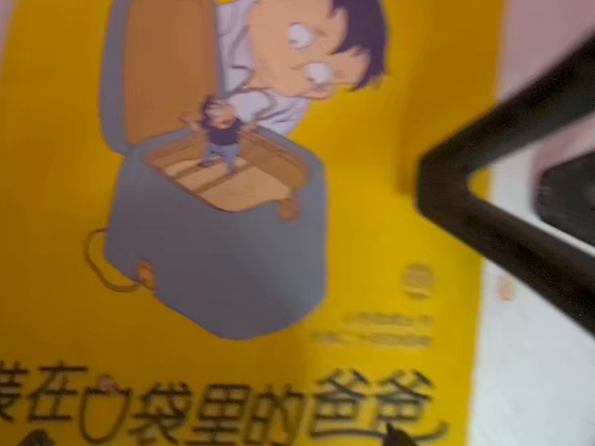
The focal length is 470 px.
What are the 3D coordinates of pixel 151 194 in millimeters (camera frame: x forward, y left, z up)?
(134, 44, 8)

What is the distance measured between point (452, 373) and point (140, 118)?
0.115 metres

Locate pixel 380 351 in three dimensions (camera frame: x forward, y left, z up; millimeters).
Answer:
(145, -22, -34)

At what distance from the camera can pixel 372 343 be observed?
0.145 metres

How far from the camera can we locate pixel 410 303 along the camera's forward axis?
148 millimetres

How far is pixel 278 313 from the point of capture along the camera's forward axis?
0.140 m

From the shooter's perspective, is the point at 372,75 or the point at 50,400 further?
the point at 372,75

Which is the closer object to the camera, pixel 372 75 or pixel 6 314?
pixel 6 314

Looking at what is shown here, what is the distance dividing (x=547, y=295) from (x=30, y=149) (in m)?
0.133

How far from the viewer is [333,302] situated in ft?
0.469

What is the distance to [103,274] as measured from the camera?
131 millimetres

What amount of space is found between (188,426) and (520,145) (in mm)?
108

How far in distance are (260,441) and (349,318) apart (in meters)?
0.041

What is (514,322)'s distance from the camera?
0.528 feet

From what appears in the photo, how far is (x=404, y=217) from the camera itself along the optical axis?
5.81 inches

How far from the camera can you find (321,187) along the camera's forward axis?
14.2 cm

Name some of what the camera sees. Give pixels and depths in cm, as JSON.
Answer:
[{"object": "yellow cartoon book", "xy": [228, 218], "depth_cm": 13.7}]
